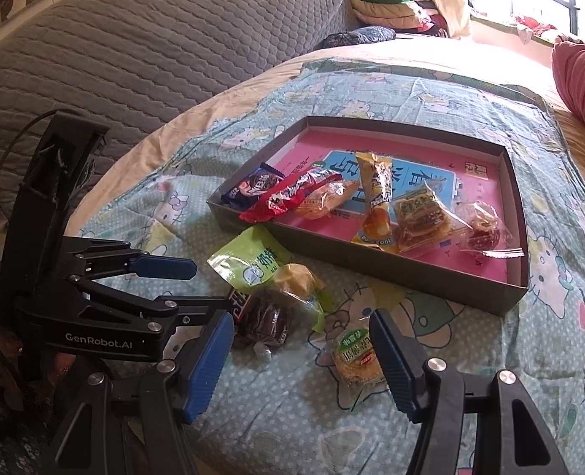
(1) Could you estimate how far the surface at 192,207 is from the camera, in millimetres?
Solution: 300
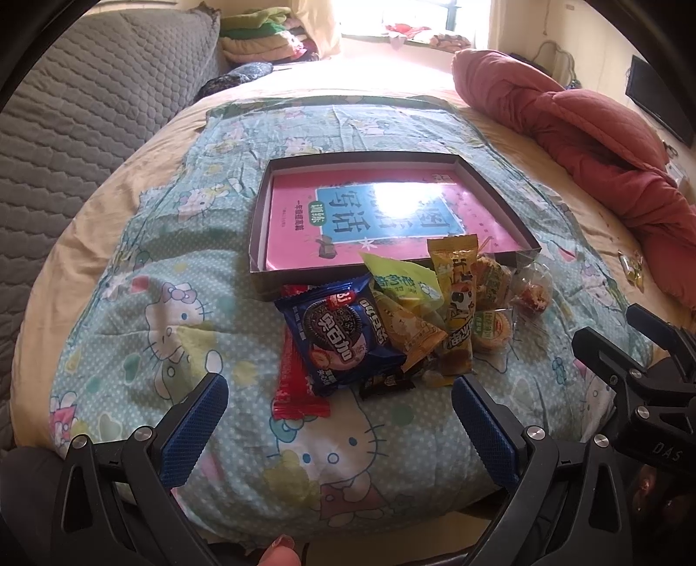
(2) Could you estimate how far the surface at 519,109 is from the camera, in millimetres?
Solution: 530
